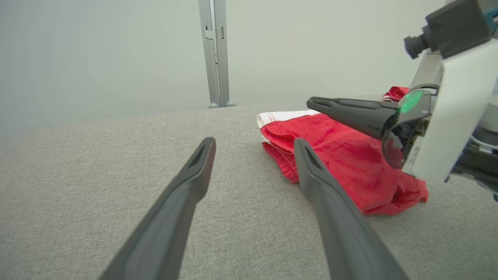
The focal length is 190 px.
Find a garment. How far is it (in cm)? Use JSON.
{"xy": [350, 155], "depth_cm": 21.7}
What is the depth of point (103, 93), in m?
0.628
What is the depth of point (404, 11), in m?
0.728
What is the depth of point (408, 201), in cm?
19.0
